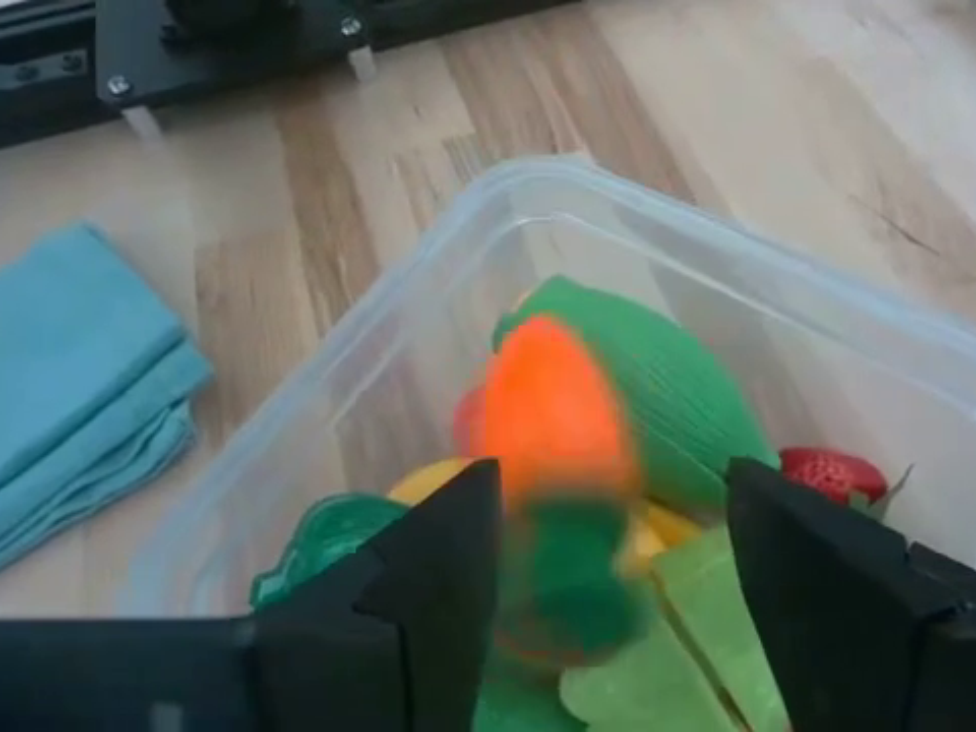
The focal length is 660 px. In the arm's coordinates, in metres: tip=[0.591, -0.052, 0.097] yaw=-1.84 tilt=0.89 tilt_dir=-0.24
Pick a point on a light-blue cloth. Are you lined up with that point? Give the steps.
Light-blue cloth: at (55, 367)
Where the gripper would land if lowered straight down: (609, 545)
Offset right in the picture ≈ -0.189 m
Offset up in the picture ≈ 0.076 m
Picture right, in the arm's axes = (cos(yaw), sin(yaw)) = (cos(-1.84), sin(-1.84)) = (-0.266, -0.964)
Picture up, in the arm's axes = (-sin(yaw), cos(yaw)) = (0.964, -0.266)
Move = offset right × picture right + offset up × picture up = -0.189 × (-0.266, -0.964) + 0.076 × (0.964, -0.266) = (0.124, 0.162) m
New position = tip + move = (0.591, -0.052) + (0.124, 0.162) = (0.715, 0.110) m
Length of the move = √(0.124² + 0.162²) = 0.204 m
Lined up (within 0.02 m)? 0.204 ≥ 0.02, so no
